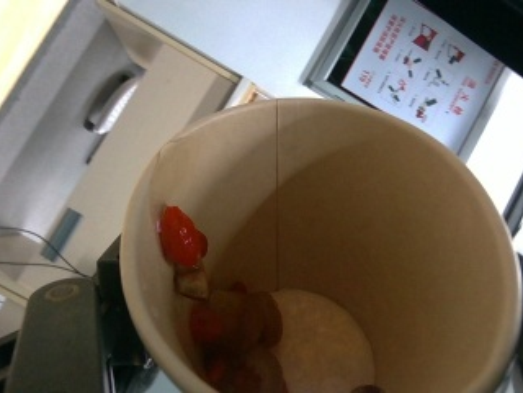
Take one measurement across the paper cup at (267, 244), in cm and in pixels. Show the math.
Real size ~ 7.8 cm
Endpoints: (123, 243), (510, 246)
Apparent size = sqrt((510 - 123)**2 + (246 - 243)**2) = 387 px
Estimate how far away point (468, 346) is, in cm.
7.1
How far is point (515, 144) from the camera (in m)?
1.57
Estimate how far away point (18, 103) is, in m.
1.33
